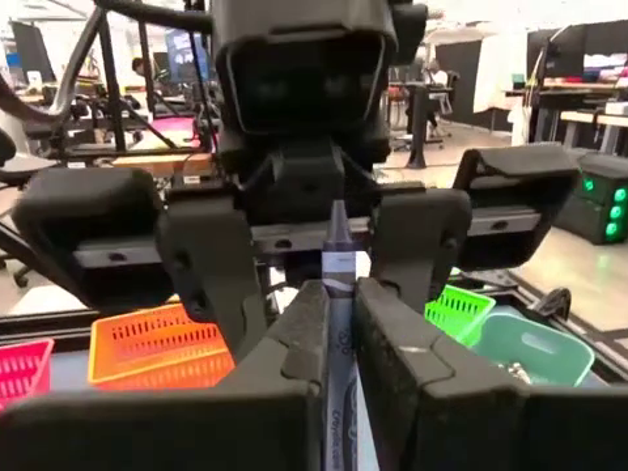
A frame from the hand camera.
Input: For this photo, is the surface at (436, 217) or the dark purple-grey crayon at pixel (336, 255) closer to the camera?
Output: The dark purple-grey crayon at pixel (336, 255)
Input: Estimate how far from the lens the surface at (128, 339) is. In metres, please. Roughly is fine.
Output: About 0.48 metres
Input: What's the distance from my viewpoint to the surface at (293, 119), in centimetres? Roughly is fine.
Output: About 14 centimetres
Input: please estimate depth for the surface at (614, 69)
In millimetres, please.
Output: About 3332 millimetres
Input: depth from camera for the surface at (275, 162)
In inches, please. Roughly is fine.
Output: About 6 inches
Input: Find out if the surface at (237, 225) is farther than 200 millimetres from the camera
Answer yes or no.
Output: No
